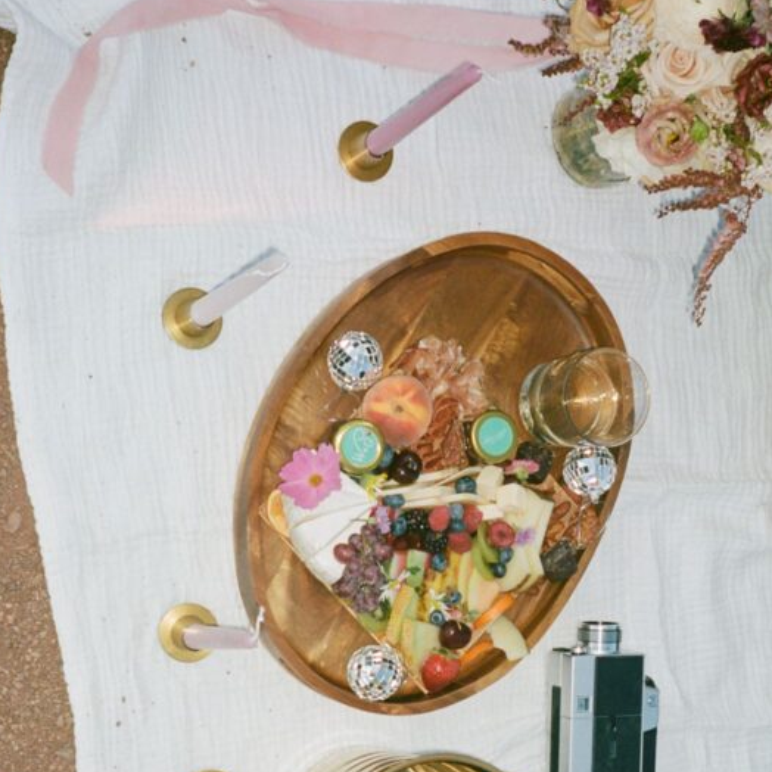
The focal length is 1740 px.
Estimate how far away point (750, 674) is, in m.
1.737
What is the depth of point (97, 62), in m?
1.475
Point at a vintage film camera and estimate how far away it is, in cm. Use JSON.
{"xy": [601, 722], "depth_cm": 159.5}
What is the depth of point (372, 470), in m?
1.457
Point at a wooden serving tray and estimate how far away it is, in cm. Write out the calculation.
Location: (308, 404)
Endpoints: (290, 666), (511, 236)
Size in the image = √((511 − 290)² + (666 − 236)²) = 483 px
True size ≈ 41.8 cm
Distance from the camera = focal length × true size / size in the image = 1740 × 41.8 / 483 = 150.6 cm
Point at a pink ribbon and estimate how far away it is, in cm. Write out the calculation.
Location: (295, 16)
Endpoints: (77, 53), (539, 21)
Size in the image = √((539 − 77)² + (53 − 21)²) = 463 px
True size ≈ 41.3 cm
Distance from the camera = focal length × true size / size in the image = 1740 × 41.3 / 463 = 155.2 cm
